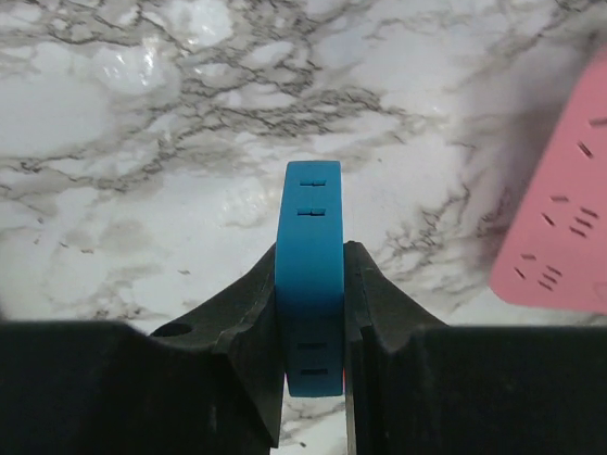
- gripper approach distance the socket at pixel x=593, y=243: 1.2 inches
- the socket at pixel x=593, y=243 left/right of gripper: right
